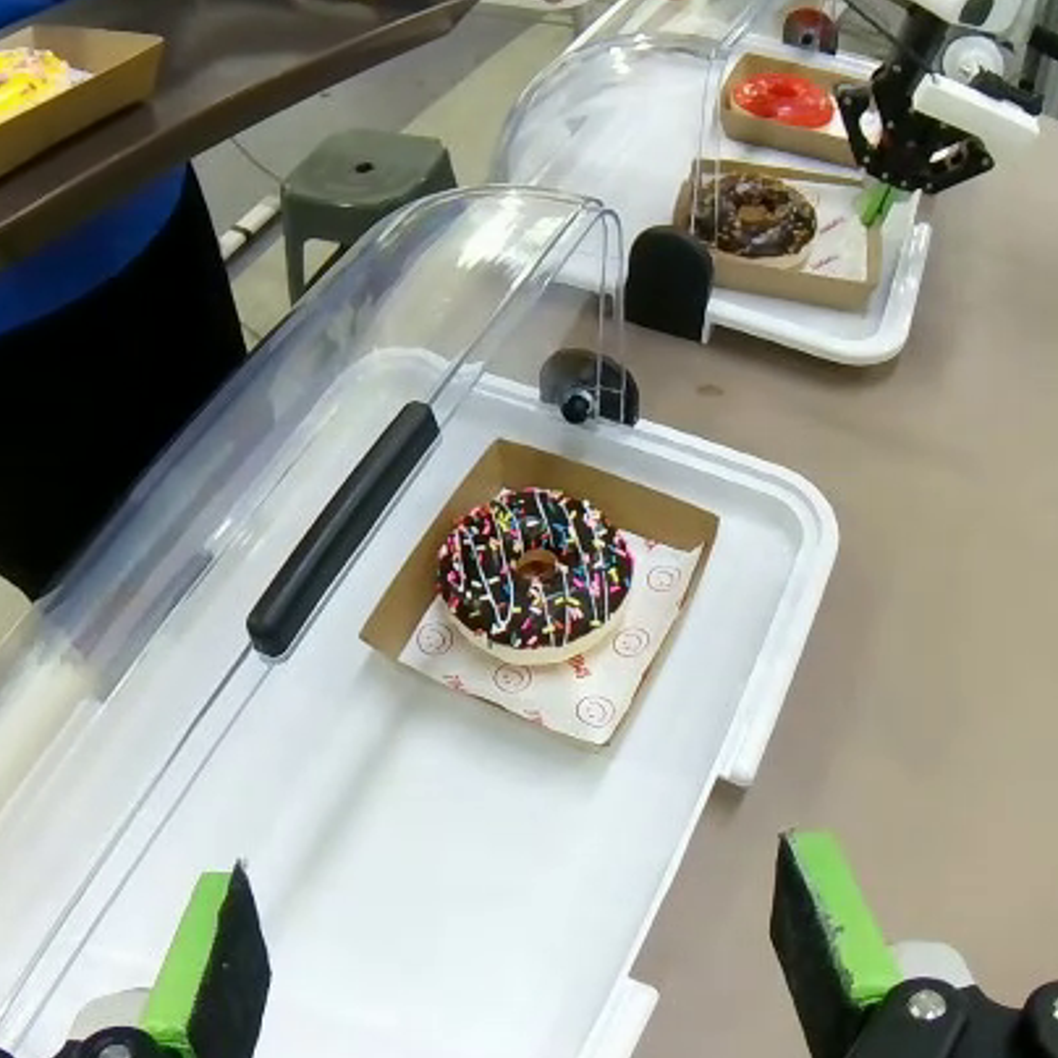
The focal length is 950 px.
**Question:** With the photo rotated by two full turns, is the sprinkled chocolate-iced donut at pixel (532, 569) to the right or left of the chocolate donut at pixel (750, 216)?
**Answer:** Left

**Question:** From the camera's view, which side of the chocolate donut at pixel (750, 216) should you push, right or left, to slide it away from the sprinkled chocolate-iced donut at pixel (532, 569)?
**Answer:** Left

**Question:** A graduated filter darkens the photo progressively toward its bottom edge. Which of the chocolate donut at pixel (750, 216) or the sprinkled chocolate-iced donut at pixel (532, 569) gets darkened more?
**Answer:** The sprinkled chocolate-iced donut

